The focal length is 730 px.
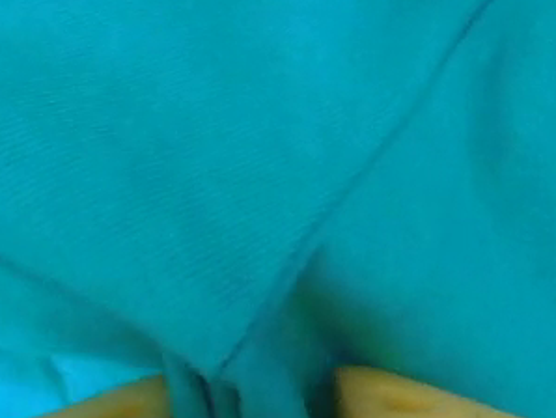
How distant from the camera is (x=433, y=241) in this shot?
96 mm

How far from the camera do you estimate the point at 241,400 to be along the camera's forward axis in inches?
3.05

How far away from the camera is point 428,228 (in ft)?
0.313

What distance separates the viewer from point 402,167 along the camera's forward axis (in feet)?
0.309

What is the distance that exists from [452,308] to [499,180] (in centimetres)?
1.9

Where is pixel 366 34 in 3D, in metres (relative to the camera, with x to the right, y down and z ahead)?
(0.012, -0.023, 0.095)

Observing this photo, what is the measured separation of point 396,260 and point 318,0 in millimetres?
35

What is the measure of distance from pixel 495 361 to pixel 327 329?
0.024 m

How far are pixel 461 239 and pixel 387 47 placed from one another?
0.027m

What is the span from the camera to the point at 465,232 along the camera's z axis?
98 millimetres

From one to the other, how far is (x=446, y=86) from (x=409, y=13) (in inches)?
0.44

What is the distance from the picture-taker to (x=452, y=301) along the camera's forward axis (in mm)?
96

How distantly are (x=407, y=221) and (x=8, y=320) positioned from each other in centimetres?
5.9

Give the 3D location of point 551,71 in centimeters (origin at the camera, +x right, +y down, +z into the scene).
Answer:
(3.9, -2.0, 10.3)

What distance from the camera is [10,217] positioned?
72 mm

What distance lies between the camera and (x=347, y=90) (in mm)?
92

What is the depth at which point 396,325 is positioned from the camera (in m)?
0.094

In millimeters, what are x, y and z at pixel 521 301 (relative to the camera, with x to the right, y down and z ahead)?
(33, 12, 100)
